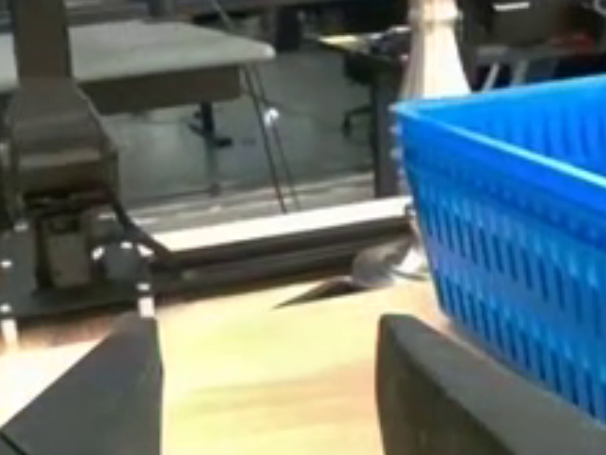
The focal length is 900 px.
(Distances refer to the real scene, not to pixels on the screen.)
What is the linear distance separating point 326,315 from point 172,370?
0.450ft

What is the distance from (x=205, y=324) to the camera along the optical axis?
2.315ft

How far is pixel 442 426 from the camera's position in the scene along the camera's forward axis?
87 mm

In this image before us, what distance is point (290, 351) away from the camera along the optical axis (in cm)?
64.8

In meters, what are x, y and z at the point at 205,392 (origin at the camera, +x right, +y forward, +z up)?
(-0.066, 0.593, -0.109)

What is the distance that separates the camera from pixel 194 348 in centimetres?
66.1

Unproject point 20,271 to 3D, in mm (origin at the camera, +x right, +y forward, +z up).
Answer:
(-232, 715, -36)

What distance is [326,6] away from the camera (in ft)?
12.037

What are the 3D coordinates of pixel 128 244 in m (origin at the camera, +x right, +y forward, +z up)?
(-0.147, 0.738, -0.014)

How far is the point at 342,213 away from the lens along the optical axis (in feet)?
2.899

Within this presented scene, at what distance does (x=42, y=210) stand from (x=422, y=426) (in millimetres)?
612

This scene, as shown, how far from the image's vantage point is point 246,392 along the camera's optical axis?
0.590 m

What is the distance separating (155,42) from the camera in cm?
128.8

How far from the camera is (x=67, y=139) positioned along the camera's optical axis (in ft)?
2.079
